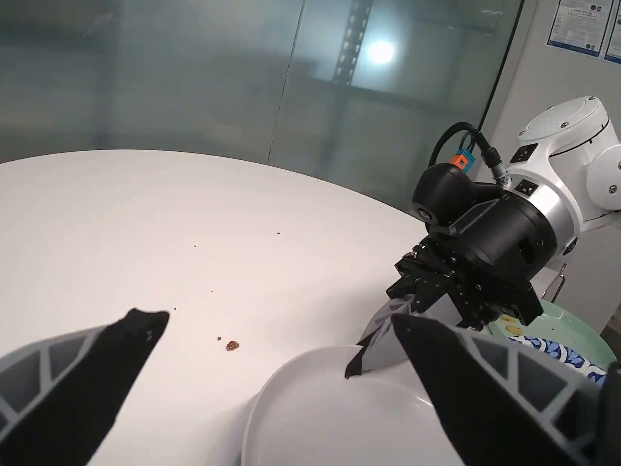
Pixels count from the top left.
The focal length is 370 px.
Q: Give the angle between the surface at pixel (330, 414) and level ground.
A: 27°
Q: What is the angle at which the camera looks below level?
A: 23°
